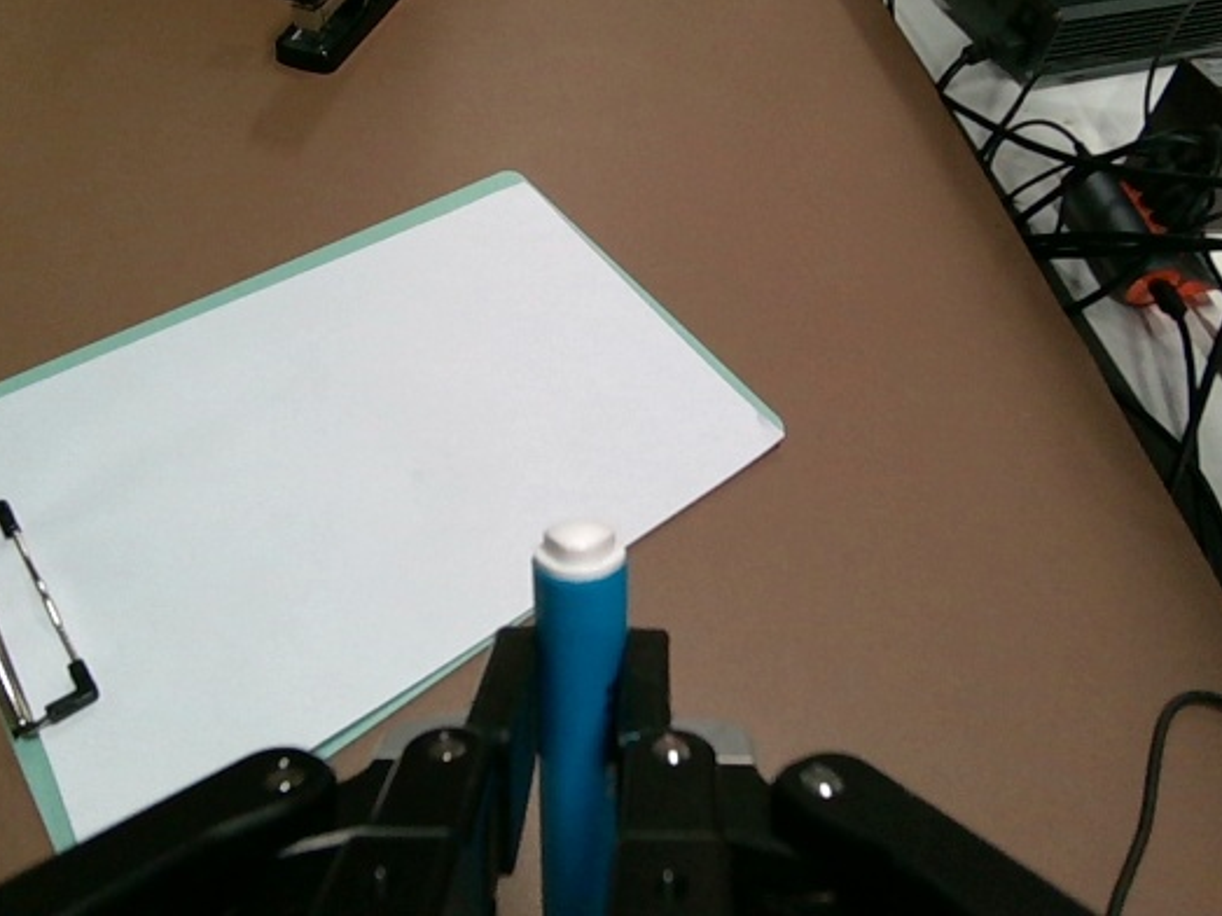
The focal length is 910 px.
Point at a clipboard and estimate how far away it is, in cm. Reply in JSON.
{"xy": [283, 494], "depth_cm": 36.6}
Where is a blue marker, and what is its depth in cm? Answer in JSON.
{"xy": [580, 554], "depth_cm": 14.3}
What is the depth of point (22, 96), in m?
0.507
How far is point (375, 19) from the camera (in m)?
0.586
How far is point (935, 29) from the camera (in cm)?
68.2
